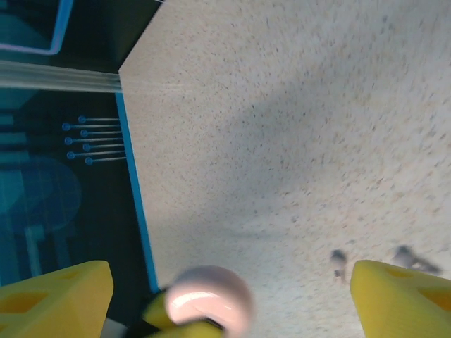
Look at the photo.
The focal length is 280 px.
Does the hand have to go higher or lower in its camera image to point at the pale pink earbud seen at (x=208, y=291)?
down
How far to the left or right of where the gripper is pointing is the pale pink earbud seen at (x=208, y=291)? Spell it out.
left: one centimetre
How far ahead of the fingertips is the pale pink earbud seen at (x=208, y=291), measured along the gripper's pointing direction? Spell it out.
three centimetres
